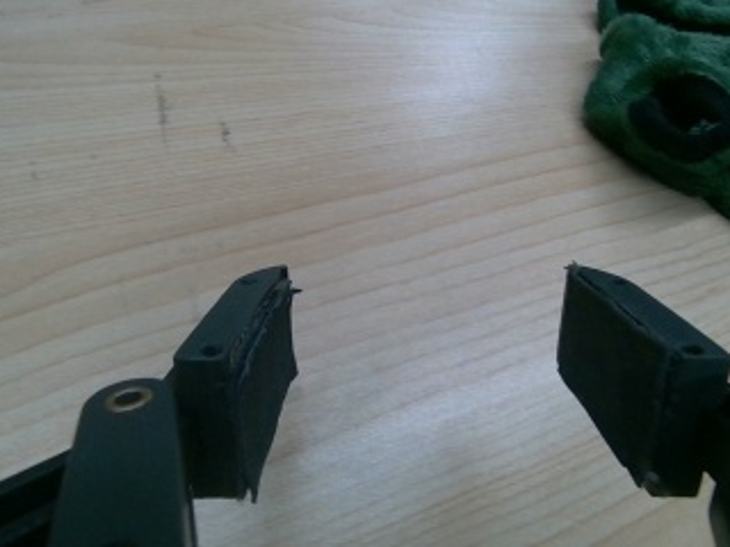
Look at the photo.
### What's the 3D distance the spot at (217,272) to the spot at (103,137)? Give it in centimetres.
It's about 7.2 cm.

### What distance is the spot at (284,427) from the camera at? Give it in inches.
I'd estimate 5.2 in.

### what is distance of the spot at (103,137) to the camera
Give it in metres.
Roughly 0.178 m.

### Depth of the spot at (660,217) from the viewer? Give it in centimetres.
18.4 cm or so.

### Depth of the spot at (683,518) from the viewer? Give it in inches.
The spot at (683,518) sits about 5.1 in away.

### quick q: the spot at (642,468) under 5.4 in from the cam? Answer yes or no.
yes

